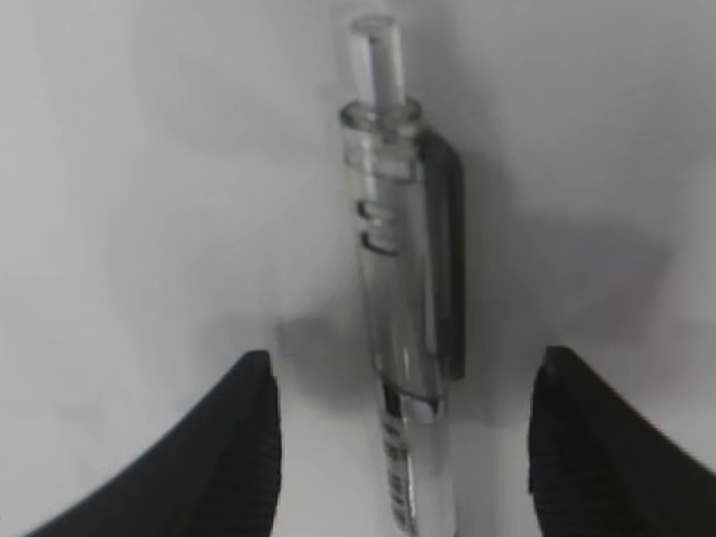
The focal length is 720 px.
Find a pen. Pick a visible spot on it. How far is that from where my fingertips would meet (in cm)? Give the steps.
Where the fingertips would meet: pixel (402, 370), depth ~ 12.1 cm
Pen: pixel (409, 379), depth ~ 11.1 cm
Forward = object depth - fingertip depth = 11.1 - 12.1 = -1.0 cm
Right of the fingertips ~ 0.1 cm
Down from the fingertips ~ -0.1 cm
Straight-line distance = sqrt(forward**2 + right**2 + down**2) = sqrt((-1.0)**2 + 0.1**2 + (-0.1)**2) = 1.0 cm
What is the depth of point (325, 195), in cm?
10.7
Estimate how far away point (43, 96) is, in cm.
10.1
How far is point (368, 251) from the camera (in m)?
0.100
